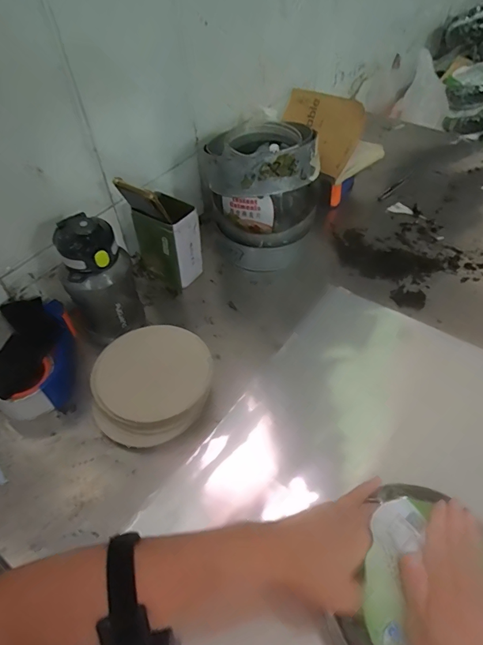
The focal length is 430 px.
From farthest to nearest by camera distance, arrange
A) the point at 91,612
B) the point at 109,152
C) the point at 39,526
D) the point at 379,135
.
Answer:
the point at 379,135, the point at 109,152, the point at 39,526, the point at 91,612

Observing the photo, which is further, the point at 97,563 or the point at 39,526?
the point at 39,526

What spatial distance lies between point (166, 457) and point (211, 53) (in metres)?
0.661

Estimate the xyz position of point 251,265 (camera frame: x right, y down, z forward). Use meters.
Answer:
(0.017, -0.099, 0.745)

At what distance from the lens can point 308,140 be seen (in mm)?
647

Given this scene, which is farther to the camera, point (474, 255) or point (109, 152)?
point (474, 255)

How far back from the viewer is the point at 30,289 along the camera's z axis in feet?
2.045

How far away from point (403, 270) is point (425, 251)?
0.224 ft

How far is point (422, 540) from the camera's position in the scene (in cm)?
38.2

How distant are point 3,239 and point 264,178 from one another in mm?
360

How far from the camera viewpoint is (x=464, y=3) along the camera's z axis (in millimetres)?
1505

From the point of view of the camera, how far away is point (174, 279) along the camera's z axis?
697 millimetres

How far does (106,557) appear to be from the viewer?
336 millimetres

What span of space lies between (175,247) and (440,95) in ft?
3.145

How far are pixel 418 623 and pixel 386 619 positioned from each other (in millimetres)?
24

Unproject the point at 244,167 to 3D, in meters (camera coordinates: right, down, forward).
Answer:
(0.004, -0.227, 0.623)

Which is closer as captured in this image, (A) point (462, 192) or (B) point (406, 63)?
(A) point (462, 192)

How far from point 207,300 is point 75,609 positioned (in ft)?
1.501

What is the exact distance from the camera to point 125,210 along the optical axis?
27.39 inches

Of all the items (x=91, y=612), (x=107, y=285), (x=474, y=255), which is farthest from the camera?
(x=474, y=255)

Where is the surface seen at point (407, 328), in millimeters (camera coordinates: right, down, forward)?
(244, 9, 625)

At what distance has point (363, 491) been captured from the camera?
0.411m

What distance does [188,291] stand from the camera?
2.307 ft
